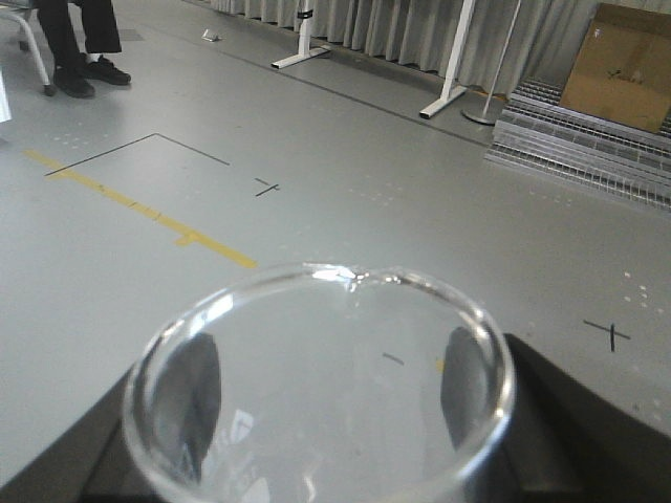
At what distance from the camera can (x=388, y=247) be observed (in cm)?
186.6

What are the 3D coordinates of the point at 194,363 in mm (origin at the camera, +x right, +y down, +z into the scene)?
(-31, 29, 116)

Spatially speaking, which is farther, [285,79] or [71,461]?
[285,79]

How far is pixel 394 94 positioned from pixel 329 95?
43.1 cm

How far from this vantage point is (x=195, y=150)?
2.28 metres

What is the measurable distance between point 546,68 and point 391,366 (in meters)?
3.64

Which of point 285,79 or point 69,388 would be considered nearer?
point 69,388

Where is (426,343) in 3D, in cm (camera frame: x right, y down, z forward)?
(2.2, 2.6, 12.2)

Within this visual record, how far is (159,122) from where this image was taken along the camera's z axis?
8.067 feet

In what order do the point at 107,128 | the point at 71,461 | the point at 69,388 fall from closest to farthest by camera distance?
the point at 71,461, the point at 69,388, the point at 107,128

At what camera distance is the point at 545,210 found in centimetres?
226.3

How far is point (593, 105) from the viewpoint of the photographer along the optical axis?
266.2cm

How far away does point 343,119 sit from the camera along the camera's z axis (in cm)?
277.7

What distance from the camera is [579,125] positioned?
270.9 cm

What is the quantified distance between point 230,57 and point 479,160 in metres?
1.80

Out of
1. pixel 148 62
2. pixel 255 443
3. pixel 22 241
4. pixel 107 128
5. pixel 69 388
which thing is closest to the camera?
pixel 255 443

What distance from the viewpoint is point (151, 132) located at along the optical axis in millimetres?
2357

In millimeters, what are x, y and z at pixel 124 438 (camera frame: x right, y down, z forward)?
(-36, 35, 91)

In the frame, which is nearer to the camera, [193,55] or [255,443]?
[255,443]

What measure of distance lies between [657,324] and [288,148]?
63.77 inches

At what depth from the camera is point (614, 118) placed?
2.65 m

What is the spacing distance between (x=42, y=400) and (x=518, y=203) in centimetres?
189.8

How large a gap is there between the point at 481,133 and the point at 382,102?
0.61 metres
